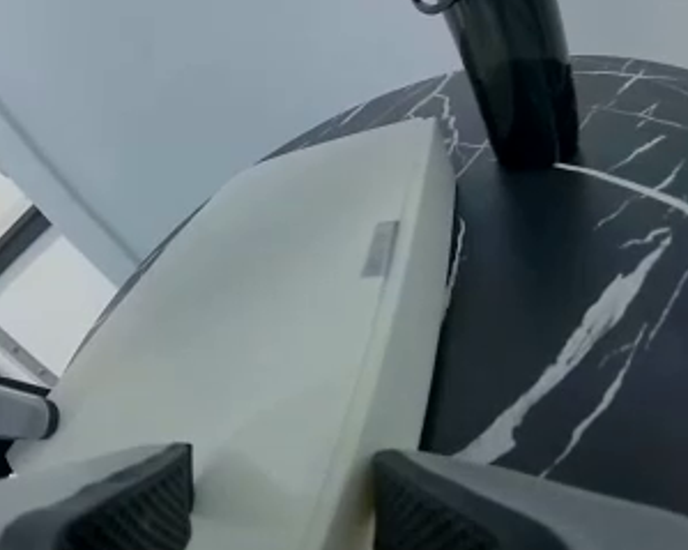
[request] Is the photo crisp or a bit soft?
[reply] A bit soft
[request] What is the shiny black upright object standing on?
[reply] The black marble-patterned surface
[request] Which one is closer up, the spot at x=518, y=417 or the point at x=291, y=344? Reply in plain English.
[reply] The point at x=291, y=344, by the look of it.
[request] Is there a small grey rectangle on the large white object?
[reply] Yes, there is
